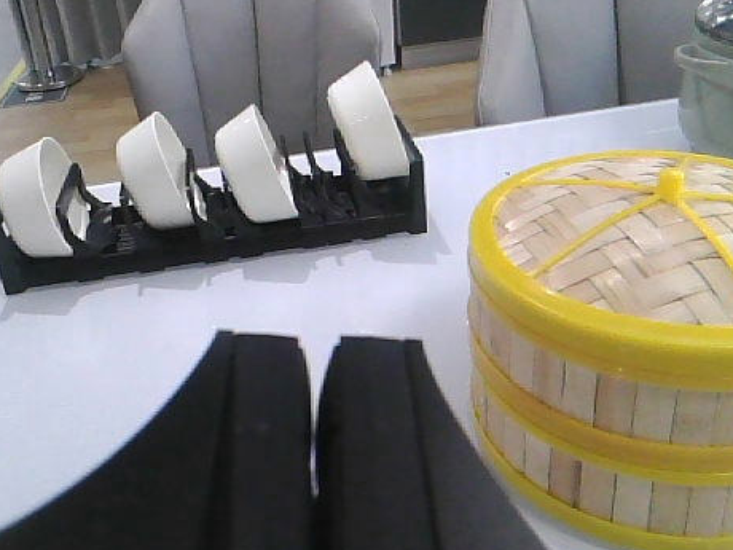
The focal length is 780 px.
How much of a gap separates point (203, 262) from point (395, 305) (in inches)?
7.91

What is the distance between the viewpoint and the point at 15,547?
2.64 inches

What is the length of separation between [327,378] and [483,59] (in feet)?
3.350

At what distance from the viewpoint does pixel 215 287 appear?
2.319 feet

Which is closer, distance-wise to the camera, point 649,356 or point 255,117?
point 649,356

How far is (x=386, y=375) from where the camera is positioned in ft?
0.340

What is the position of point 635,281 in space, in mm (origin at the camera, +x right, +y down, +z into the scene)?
(135, 3, 409)

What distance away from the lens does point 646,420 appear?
406 mm

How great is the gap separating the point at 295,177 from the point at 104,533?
0.751 meters

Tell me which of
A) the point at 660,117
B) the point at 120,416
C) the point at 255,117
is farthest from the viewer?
the point at 660,117

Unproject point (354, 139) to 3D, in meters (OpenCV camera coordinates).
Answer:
(-0.011, -0.125, 0.715)

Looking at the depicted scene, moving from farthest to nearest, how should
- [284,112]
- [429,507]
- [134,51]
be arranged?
[284,112]
[134,51]
[429,507]

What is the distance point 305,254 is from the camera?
744mm

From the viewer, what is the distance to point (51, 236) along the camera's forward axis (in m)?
0.698

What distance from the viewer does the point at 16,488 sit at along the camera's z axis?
1.690ft

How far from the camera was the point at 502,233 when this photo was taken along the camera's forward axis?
1.545ft

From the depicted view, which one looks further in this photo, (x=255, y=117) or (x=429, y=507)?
(x=255, y=117)

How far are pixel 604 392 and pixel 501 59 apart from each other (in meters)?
0.739

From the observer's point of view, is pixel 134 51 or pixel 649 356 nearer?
pixel 649 356

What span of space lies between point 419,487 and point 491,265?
0.368 metres

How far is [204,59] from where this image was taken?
1.532 metres

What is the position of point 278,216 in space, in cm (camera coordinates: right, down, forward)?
(-8.4, -5.6, 73.3)

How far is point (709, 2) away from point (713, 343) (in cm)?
59.5
